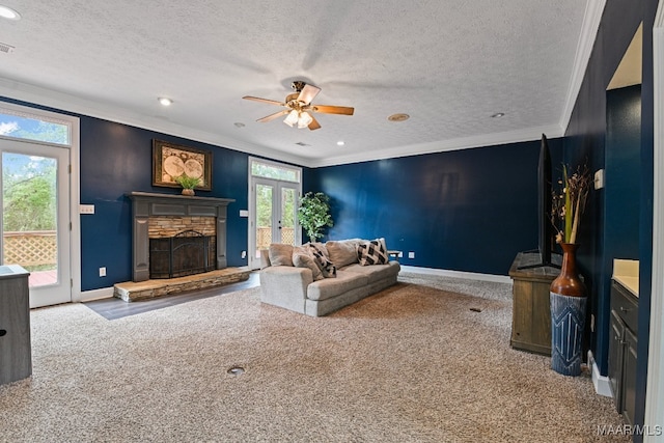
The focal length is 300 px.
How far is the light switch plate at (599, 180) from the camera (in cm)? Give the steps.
Edges: (599, 169), (599, 189)
True span ≈ 14.6 cm
Span in the image = 189 − 169 = 20 px
Depth = focal length × true span / span in the image = 300 × 14.6 / 20 = 219.0 cm
